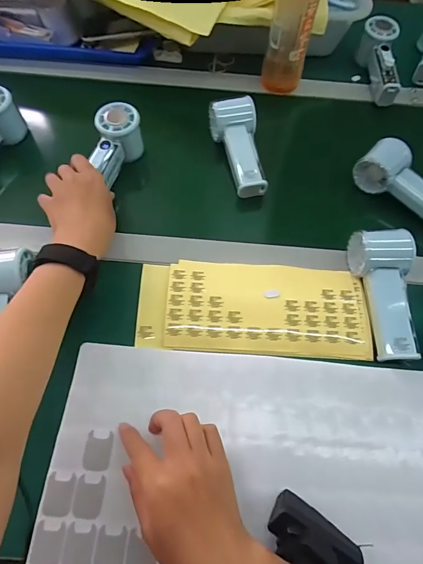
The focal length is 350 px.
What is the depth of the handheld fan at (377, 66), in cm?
59.4
